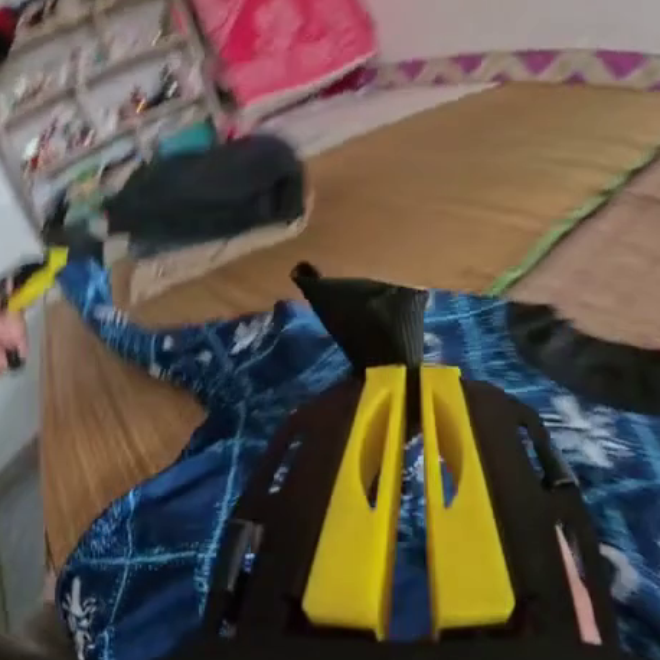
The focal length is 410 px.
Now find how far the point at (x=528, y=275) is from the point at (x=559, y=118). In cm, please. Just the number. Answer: 103.0
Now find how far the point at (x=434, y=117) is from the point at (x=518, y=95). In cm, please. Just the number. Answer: 46.0
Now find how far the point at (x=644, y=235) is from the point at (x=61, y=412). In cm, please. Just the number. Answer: 112.0
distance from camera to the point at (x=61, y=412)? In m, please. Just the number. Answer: 0.708
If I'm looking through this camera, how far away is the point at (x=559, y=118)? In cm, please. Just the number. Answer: 118.6
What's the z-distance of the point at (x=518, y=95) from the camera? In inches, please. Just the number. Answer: 63.1
